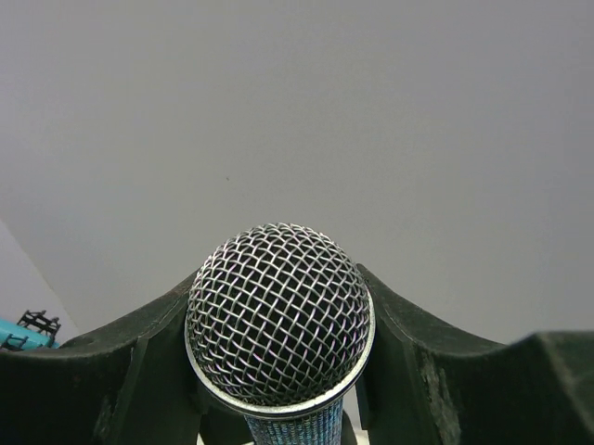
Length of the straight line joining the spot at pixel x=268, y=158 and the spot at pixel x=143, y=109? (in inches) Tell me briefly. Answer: Around 7.4 inches.
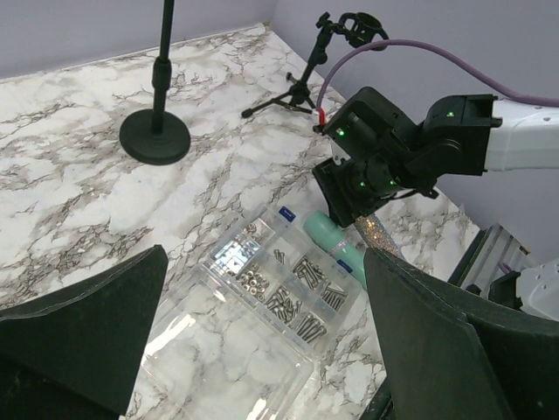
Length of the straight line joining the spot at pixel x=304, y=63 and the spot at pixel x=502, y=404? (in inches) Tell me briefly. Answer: Around 34.1 inches.
